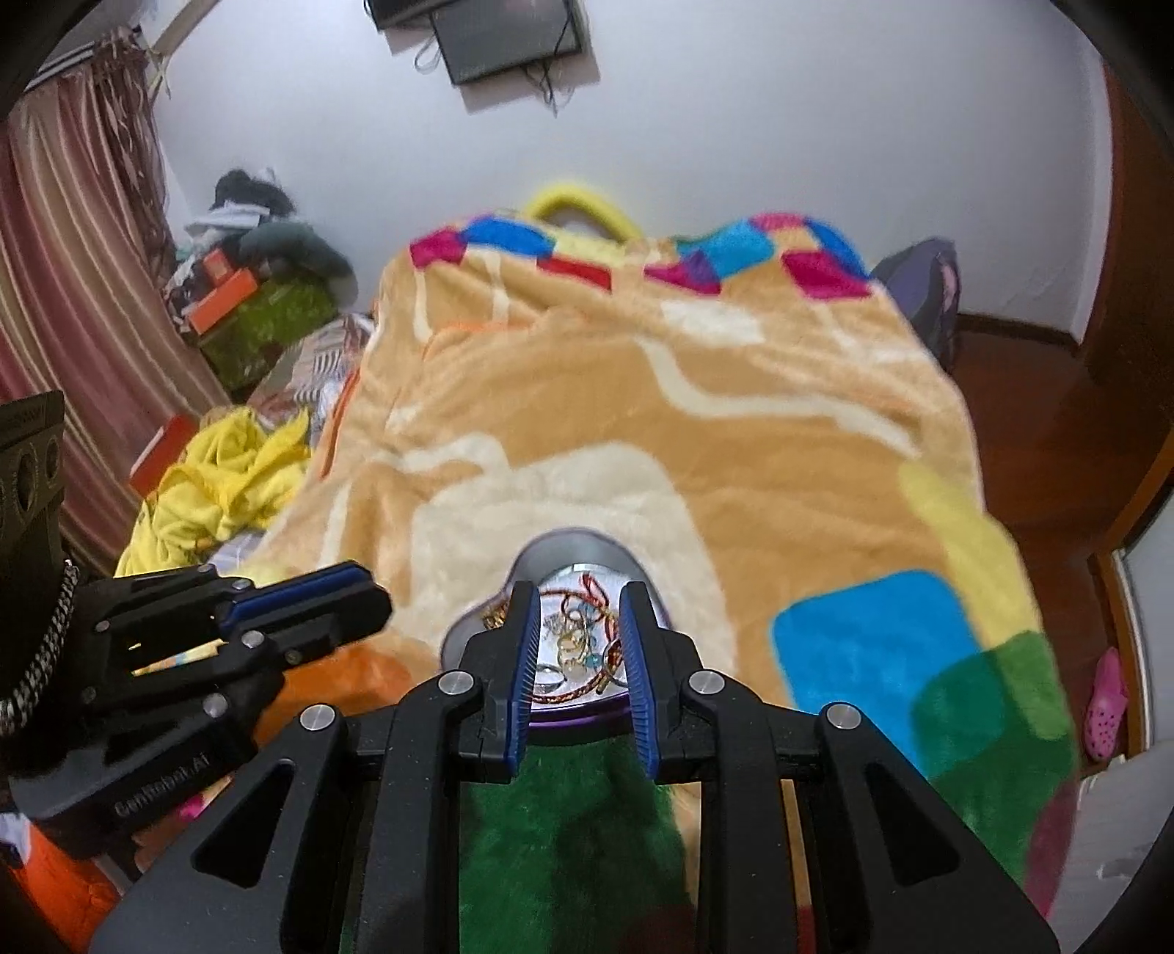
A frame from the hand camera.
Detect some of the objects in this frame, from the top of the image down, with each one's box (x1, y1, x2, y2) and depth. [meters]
- yellow curved tube: [522, 182, 643, 242]; 1.176 m
- colorful blanket: [255, 214, 1076, 951]; 0.274 m
- orange box: [202, 248, 233, 287]; 1.039 m
- orange box: [189, 269, 259, 335]; 1.129 m
- green bag: [199, 274, 336, 392]; 1.285 m
- yellow cloth: [116, 408, 310, 576]; 0.532 m

